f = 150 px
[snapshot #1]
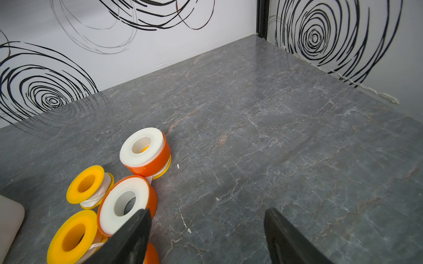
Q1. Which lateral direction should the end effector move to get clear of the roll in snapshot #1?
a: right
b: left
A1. a

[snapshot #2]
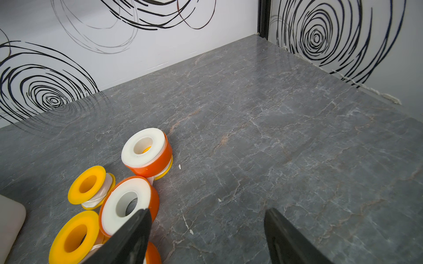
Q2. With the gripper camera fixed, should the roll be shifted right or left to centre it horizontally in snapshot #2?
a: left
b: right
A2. b

